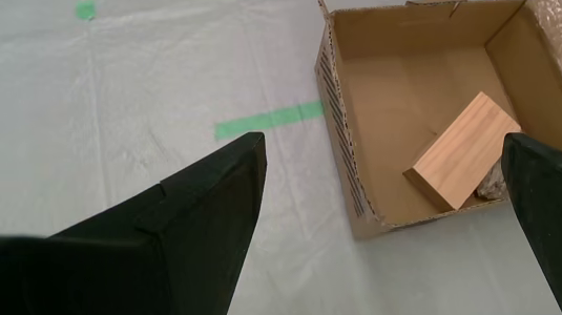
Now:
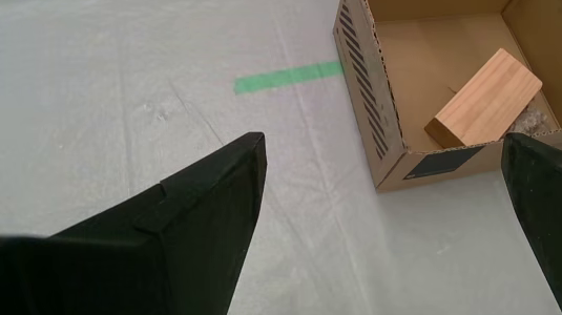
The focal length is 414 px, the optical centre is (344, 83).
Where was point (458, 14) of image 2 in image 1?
[441, 48]
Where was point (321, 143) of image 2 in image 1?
[301, 190]
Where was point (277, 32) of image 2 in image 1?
[258, 71]
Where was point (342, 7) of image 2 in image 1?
[322, 54]
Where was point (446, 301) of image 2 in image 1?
out of view
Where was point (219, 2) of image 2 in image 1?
[199, 40]
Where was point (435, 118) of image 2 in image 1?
[413, 168]
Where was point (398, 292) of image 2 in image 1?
out of view
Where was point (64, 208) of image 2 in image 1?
hidden
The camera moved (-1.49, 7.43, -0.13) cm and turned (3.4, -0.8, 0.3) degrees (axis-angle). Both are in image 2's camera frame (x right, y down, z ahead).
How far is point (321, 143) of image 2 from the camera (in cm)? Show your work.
In image 1: (301, 190)
Lens distortion: small
Corrected for the turn = (301, 190) rotated by (-3.4, 0.8, -0.3) degrees = (307, 217)
Disparity in y = 217 - 143 = 74 px
Pixels from centre = 217 - 83 = 134 px
Depth = (focal length * move down - pixels from centre * move ahead) / disparity = (414 * 7.43 - 134 * (-0.13)) / 74 = (3076.02 - (-17.42)) / 74 = 3093.44 / 74 = 41.8 cm
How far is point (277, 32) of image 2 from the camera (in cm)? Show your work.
In image 1: (258, 71)
Lens distortion: small
Corrected for the turn = (258, 71) rotated by (-3.4, 0.8, -0.3) degrees = (264, 96)
Disparity in y = 96 - 32 = 64 px
Pixels from centre = 96 - 83 = 13 px
Depth = (focal length * move down - pixels from centre * move ahead) / disparity = (414 * 7.43 - 13 * (-0.13)) / 64 = (3076.02 - (-1.69)) / 64 = 3077.71 / 64 = 48.1 cm
